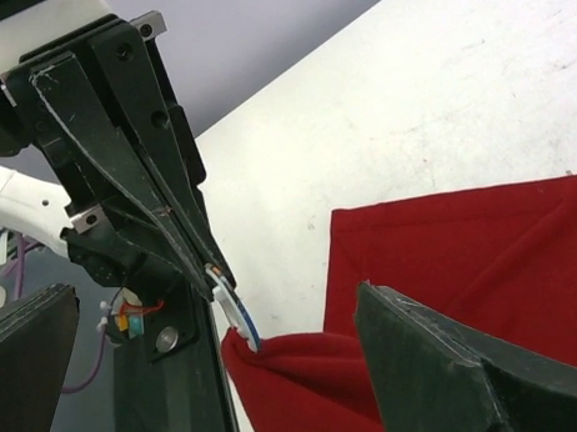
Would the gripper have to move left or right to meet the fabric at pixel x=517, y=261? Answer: right
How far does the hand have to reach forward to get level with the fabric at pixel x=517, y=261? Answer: about 13.1 cm
